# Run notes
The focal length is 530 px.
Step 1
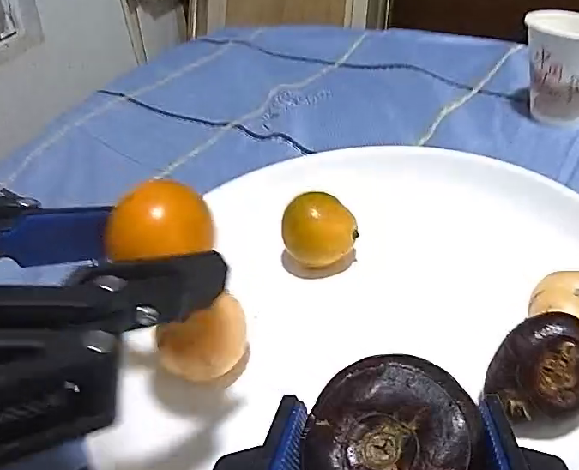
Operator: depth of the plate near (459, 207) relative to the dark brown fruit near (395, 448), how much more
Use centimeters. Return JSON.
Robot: {"result_cm": 18.0}
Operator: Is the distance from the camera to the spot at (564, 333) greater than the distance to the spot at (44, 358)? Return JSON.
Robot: {"result": true}
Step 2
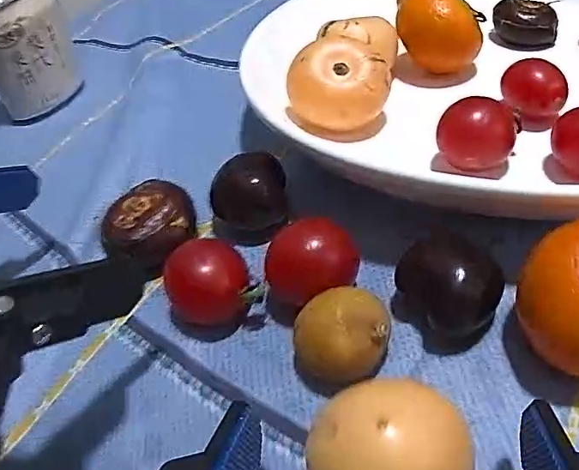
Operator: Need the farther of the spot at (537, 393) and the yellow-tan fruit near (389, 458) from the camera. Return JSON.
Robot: {"result": "spot at (537, 393)"}
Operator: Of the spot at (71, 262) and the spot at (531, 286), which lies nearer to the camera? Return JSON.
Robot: {"result": "spot at (531, 286)"}
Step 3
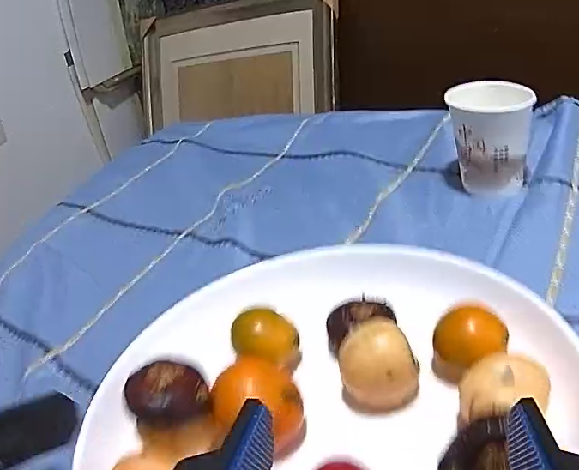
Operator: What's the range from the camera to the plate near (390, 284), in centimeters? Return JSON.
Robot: {"result_cm": 31.5}
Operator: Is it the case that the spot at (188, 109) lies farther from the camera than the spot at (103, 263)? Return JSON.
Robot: {"result": true}
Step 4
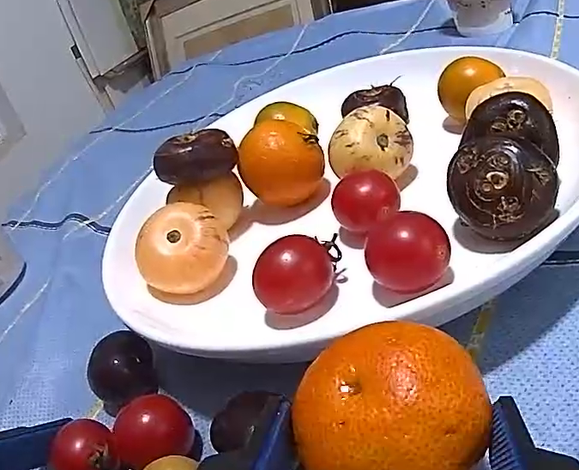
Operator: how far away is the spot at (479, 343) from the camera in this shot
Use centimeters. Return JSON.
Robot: {"result_cm": 17.2}
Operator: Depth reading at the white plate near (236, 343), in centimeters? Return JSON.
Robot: {"result_cm": 16.1}
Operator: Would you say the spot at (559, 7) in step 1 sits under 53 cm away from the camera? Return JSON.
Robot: {"result": false}
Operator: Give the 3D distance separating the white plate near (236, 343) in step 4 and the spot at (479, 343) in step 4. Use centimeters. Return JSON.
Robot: {"result_cm": 8.3}
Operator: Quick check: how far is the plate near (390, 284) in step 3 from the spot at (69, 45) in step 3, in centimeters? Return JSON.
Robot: {"result_cm": 143.6}
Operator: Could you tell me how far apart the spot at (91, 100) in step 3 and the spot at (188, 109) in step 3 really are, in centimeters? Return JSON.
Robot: {"result_cm": 31.4}
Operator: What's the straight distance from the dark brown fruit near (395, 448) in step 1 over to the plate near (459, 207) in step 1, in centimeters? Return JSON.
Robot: {"result_cm": 20.3}
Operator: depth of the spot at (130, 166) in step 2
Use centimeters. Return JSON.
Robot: {"result_cm": 26.0}
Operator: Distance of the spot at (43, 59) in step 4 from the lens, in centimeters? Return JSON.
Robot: {"result_cm": 138.3}
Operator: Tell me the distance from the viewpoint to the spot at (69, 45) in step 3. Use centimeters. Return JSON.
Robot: {"result_cm": 140.4}
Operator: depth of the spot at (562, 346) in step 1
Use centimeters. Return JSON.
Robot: {"result_cm": 16.4}
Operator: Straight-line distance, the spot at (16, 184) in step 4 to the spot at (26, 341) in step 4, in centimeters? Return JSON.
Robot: {"result_cm": 122.6}
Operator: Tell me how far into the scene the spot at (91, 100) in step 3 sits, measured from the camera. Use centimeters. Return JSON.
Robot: {"result_cm": 151.6}
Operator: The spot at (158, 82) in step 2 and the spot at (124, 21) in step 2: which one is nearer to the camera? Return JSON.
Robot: {"result": "spot at (158, 82) in step 2"}
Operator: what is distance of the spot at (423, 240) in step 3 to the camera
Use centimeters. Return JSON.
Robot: {"result_cm": 39.1}
